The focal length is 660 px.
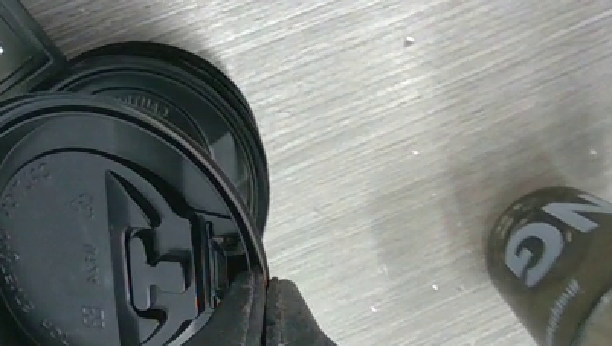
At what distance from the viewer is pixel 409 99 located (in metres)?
0.300

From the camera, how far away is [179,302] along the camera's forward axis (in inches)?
6.32

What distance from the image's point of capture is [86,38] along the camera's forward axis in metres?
0.250

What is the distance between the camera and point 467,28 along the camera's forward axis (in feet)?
0.966

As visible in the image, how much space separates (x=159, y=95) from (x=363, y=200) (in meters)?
0.124

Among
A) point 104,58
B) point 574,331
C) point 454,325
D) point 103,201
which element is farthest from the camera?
point 454,325

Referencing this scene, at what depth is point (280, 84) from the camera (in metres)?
0.280

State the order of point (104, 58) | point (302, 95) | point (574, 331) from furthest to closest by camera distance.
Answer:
1. point (302, 95)
2. point (574, 331)
3. point (104, 58)

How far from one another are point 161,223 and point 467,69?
190mm

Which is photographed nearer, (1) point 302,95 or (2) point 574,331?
(2) point 574,331

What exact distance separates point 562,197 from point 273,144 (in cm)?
14.2

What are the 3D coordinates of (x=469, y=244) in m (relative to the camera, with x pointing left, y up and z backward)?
(-0.083, -0.037, -0.341)

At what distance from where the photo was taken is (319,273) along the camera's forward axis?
32.2cm

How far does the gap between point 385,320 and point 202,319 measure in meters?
0.200

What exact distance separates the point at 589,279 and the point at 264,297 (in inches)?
7.10

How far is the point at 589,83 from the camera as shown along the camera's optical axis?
0.324 metres

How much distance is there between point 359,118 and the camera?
296mm

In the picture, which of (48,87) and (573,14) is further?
(573,14)

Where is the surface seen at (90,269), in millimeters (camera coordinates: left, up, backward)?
(54, -24, -162)

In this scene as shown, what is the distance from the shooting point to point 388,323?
34.5 centimetres

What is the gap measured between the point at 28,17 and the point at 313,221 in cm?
15.2

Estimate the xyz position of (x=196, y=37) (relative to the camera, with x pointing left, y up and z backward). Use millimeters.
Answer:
(44, 54, -262)

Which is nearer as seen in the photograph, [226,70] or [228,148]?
[228,148]
